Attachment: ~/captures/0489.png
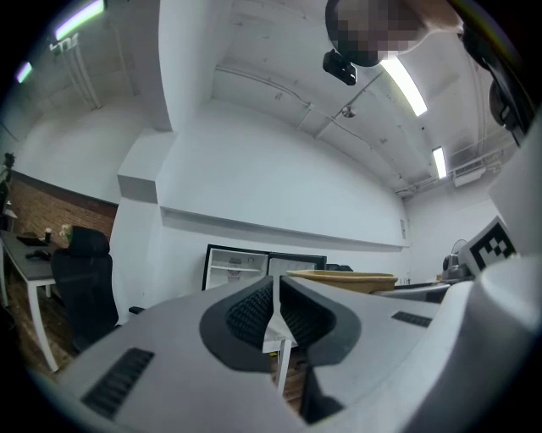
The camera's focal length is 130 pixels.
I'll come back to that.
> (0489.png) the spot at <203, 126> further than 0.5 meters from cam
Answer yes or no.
yes
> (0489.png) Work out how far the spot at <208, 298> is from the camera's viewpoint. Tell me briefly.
Roughly 0.065 meters.
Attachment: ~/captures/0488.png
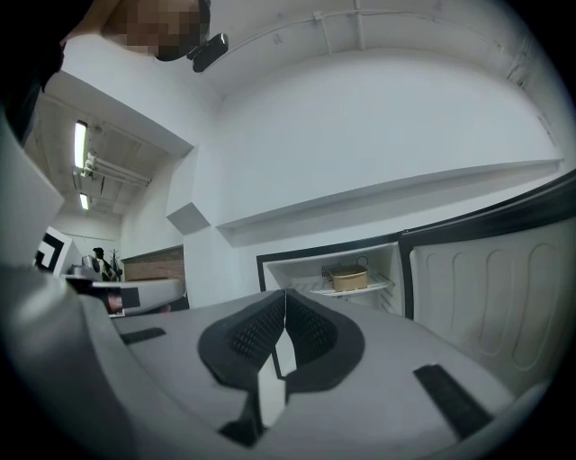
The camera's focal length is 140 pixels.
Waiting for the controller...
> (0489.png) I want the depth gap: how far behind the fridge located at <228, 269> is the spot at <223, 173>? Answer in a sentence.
The gap is 0.351 meters.
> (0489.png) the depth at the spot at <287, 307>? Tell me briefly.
Looks like 0.091 meters.
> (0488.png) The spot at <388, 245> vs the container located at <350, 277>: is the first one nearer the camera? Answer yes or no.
yes
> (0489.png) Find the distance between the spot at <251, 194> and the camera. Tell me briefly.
Around 1.216 meters.
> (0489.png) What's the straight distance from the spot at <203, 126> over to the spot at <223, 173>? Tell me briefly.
0.682 meters or so.
